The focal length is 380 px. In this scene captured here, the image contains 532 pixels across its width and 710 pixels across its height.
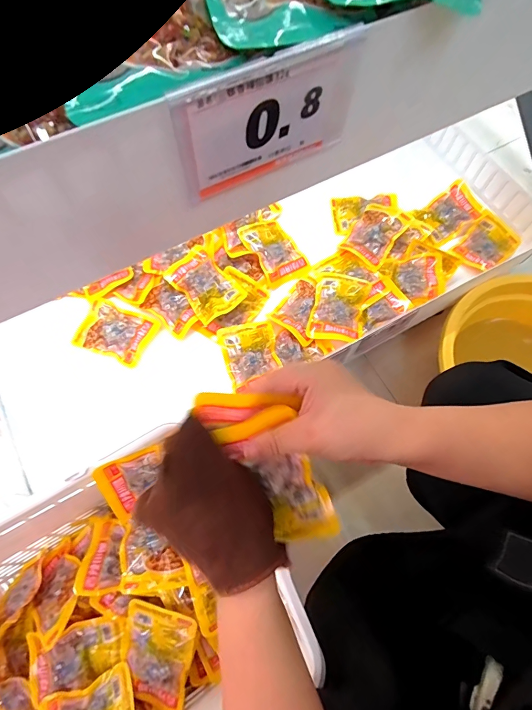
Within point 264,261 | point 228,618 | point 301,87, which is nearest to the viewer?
point 301,87

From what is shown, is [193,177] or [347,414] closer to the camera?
[193,177]

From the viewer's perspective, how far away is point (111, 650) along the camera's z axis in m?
0.457

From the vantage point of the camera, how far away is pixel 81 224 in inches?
7.83

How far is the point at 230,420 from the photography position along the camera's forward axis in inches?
11.44

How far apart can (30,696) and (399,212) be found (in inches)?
33.00

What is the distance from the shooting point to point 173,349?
0.587m

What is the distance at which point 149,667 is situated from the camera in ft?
1.422

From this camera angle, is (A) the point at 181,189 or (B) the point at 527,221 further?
(B) the point at 527,221

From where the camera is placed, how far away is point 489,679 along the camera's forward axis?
0.968 feet

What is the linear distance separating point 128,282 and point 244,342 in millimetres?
214

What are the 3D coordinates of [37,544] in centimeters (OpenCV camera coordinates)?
(-31.1, 25.7, 51.6)

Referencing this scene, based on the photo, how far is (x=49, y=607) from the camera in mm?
467

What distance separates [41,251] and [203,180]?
9.4cm

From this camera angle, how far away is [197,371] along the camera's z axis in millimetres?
596

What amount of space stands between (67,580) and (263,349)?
393 mm

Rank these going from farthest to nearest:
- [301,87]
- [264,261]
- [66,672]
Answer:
[264,261]
[66,672]
[301,87]

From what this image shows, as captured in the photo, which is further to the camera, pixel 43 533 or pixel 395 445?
pixel 43 533

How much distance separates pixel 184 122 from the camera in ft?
0.560

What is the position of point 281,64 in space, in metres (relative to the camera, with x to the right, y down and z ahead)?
(0.007, -0.131, 0.172)

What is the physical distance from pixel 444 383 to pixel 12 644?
0.621 meters

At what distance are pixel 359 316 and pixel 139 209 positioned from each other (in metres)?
0.444

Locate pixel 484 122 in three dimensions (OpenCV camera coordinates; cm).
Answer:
(58.9, -62.6, 102.4)
